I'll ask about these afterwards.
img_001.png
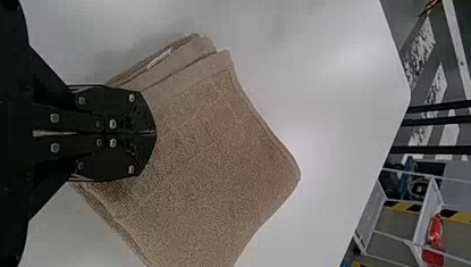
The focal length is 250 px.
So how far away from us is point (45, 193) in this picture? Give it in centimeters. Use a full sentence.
Point (45, 193) appears at a camera distance of 11.4 cm.

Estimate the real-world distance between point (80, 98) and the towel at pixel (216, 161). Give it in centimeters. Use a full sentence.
Between point (80, 98) and the towel at pixel (216, 161), the distance is 12.5 cm.

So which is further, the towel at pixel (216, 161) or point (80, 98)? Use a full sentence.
Between the towel at pixel (216, 161) and point (80, 98), the greater distance from the camera belongs to the towel at pixel (216, 161).

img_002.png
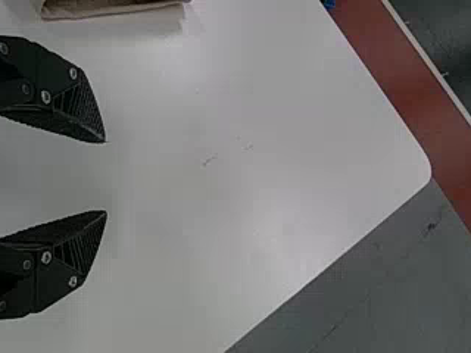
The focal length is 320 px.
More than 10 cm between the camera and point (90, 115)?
Yes.

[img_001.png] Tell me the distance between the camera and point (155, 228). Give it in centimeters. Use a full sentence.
Relative to the camera, point (155, 228) sits at a depth of 19.4 cm.

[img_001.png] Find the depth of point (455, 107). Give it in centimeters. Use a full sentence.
Point (455, 107) sits 158.0 cm from the camera.

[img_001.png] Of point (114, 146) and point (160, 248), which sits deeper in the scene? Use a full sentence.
As for point (114, 146) and point (160, 248), the farther away is point (160, 248).

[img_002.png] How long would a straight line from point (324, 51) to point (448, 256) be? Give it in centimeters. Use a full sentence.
The actual distance between point (324, 51) and point (448, 256) is close to 171.2 cm.

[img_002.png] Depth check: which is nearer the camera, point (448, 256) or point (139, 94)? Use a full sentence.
Of point (448, 256) and point (139, 94), nearest the camera position is point (139, 94).

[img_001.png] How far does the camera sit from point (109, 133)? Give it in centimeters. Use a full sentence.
The depth at point (109, 133) is 15.2 cm.

